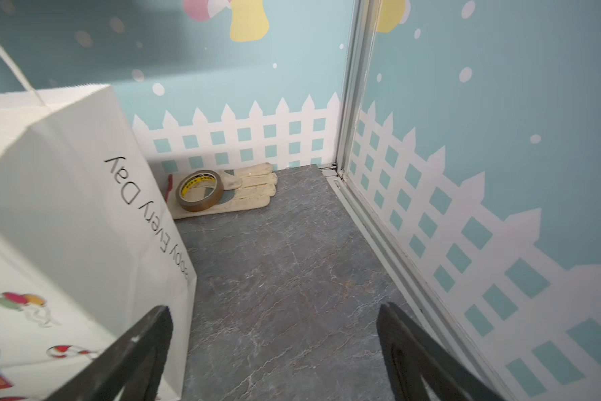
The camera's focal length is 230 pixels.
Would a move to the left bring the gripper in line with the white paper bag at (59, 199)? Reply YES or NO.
YES
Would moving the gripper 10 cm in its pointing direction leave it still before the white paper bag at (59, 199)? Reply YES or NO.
NO
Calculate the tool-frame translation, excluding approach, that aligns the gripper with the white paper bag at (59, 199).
left: 12.5 cm; up: 2.7 cm
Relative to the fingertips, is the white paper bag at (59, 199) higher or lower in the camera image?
higher
